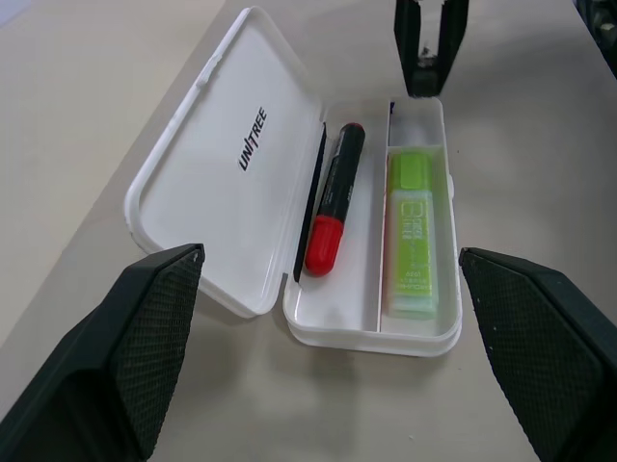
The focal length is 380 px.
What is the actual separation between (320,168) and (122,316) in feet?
0.69

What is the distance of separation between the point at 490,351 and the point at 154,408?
0.07m

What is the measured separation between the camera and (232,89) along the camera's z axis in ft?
0.67

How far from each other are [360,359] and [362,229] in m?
0.08

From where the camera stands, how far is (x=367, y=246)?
0.22 m

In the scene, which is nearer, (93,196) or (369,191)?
(369,191)

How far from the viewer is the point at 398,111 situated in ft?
0.97

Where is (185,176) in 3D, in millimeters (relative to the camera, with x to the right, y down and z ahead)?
(-53, -24, 165)

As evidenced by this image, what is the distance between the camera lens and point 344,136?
10.44 inches

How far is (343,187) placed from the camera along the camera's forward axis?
237mm

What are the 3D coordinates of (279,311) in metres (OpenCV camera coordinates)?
(-0.016, 0.045, 0.214)

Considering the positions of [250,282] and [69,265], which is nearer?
[250,282]

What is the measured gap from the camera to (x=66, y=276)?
11.02 inches

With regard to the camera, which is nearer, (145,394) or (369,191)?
(145,394)

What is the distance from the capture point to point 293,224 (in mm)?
229

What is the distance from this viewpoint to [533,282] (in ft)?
0.24

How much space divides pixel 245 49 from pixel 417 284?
0.16 m
